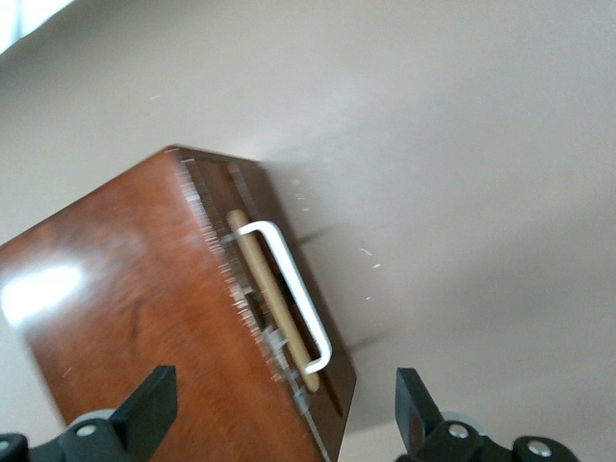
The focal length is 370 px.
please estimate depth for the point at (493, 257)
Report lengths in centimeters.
47.7 cm
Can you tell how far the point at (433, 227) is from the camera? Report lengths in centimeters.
49.0 cm
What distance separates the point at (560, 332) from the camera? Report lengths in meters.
0.469 m
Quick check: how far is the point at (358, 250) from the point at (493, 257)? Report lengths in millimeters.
173 mm
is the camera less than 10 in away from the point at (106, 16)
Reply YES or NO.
NO
